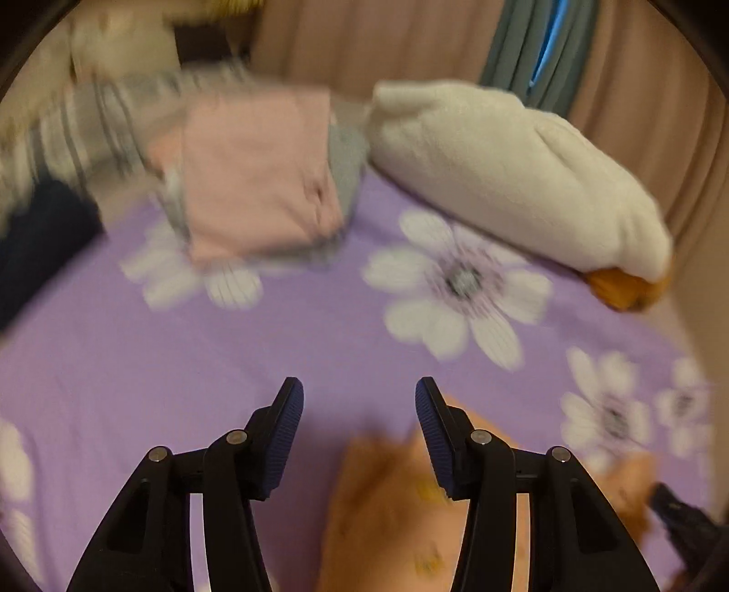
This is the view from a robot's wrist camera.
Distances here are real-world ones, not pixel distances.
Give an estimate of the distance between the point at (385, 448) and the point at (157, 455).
17.8 centimeters
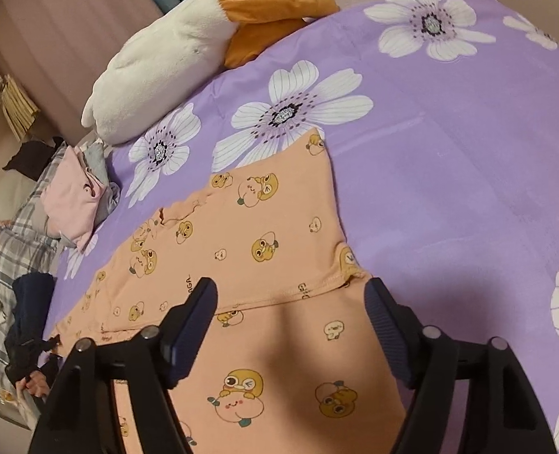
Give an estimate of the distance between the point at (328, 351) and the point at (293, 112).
29.4 centimeters
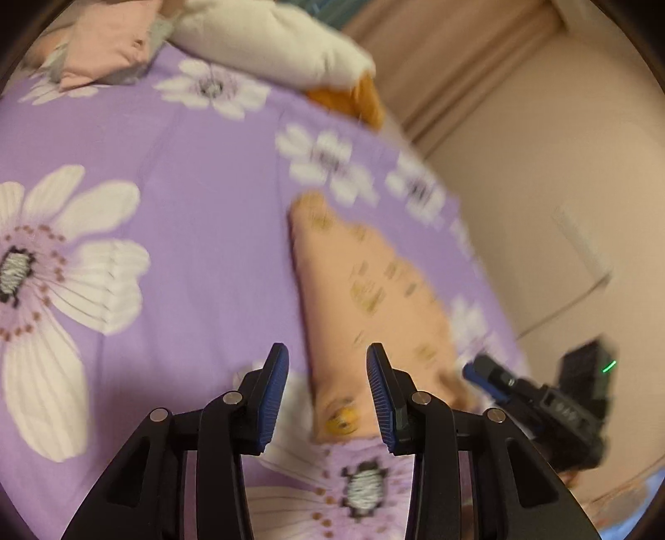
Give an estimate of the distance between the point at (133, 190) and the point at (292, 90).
48.8 centimeters
